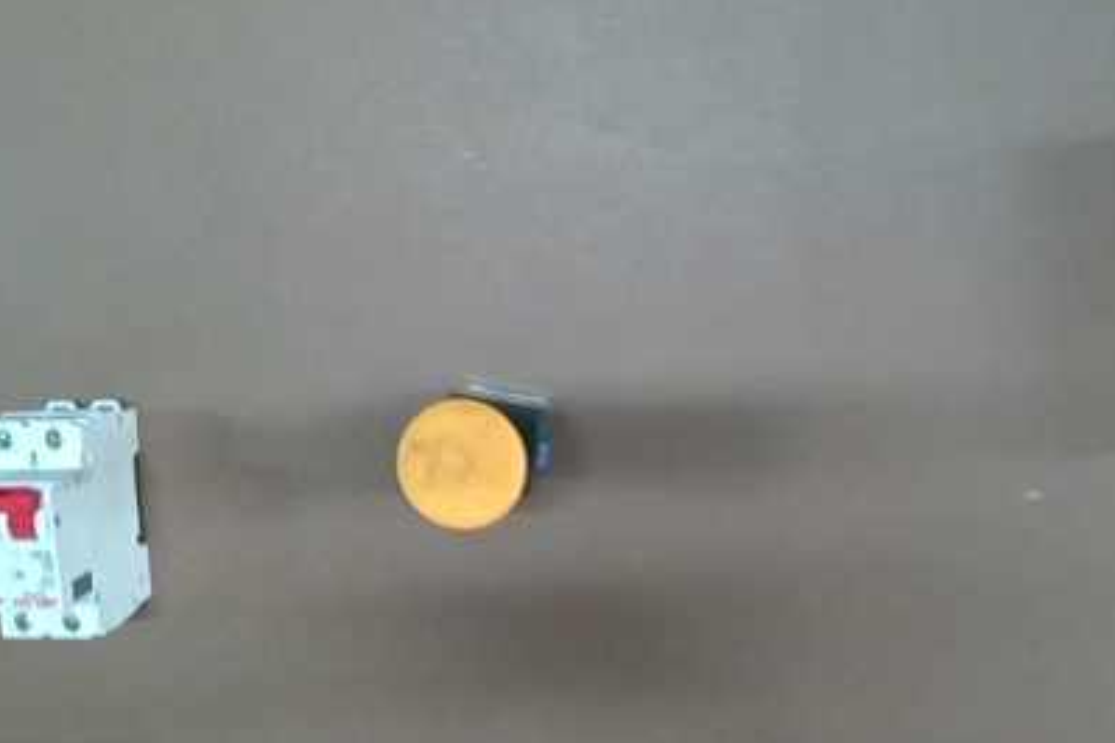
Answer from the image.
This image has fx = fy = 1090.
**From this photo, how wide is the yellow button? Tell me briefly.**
It's about 3.8 centimeters across.

